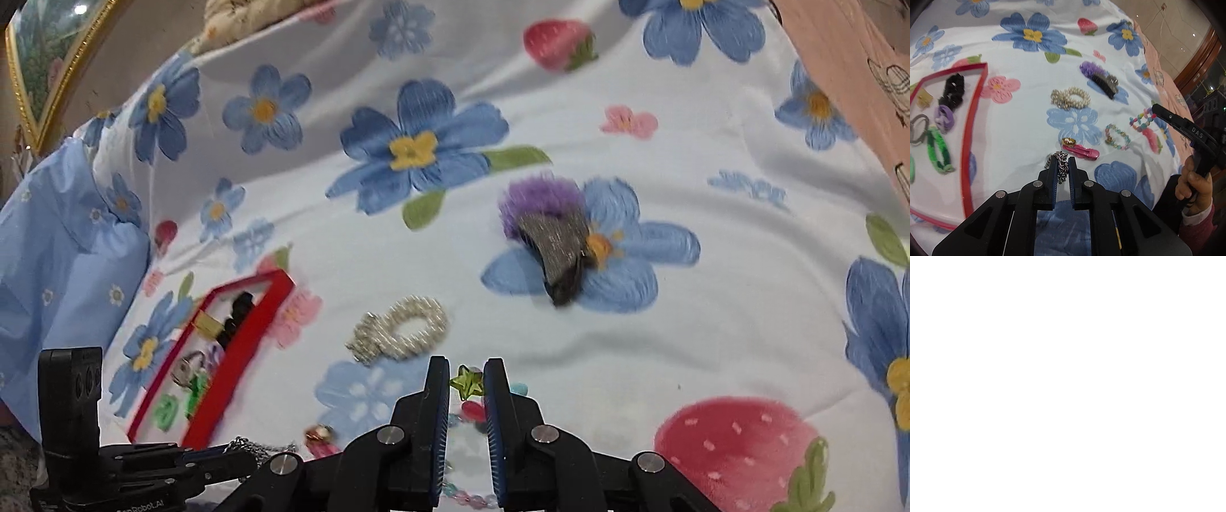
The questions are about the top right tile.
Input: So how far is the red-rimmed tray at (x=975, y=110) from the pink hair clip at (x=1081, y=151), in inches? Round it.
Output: 7 in
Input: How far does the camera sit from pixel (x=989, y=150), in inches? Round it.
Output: 6 in
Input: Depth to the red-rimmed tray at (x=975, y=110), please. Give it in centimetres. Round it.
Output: 16 cm
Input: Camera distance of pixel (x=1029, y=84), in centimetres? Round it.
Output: 23 cm
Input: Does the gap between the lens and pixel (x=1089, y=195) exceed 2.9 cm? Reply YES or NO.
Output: YES
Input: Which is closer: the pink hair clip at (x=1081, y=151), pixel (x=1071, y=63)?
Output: The pink hair clip at (x=1081, y=151)
